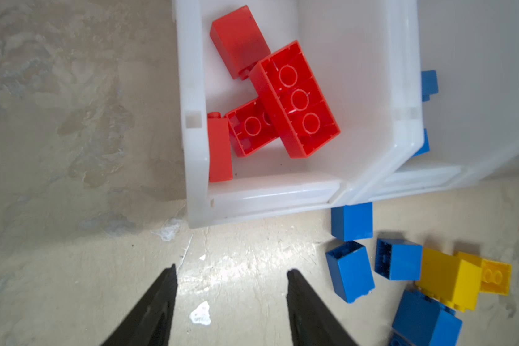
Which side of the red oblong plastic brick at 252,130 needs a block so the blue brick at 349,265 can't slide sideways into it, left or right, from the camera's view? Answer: right
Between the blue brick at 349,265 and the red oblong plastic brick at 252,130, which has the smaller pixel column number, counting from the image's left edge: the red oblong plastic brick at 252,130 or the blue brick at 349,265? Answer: the red oblong plastic brick
